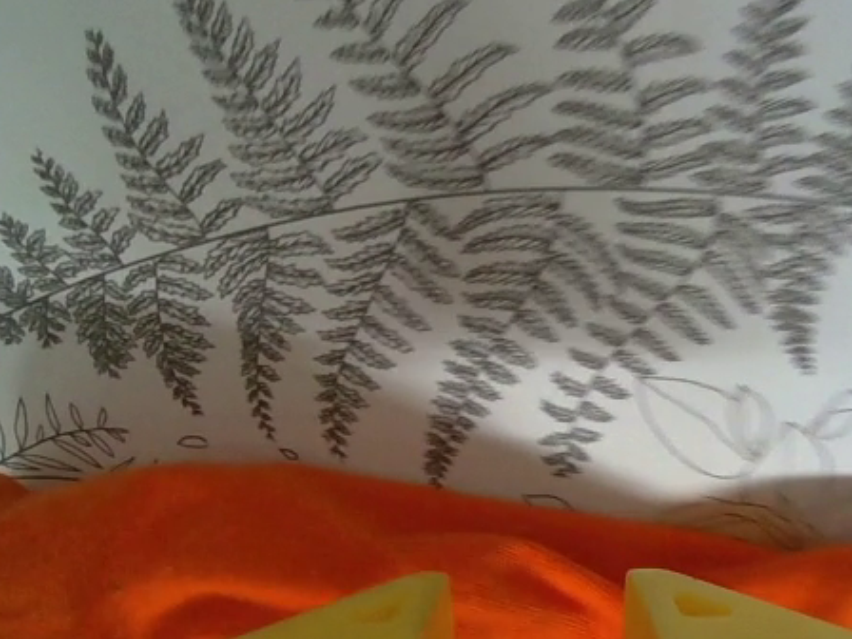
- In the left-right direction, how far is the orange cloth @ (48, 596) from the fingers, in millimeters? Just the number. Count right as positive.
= -70
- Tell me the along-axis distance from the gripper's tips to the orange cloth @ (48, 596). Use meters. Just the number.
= 0.008
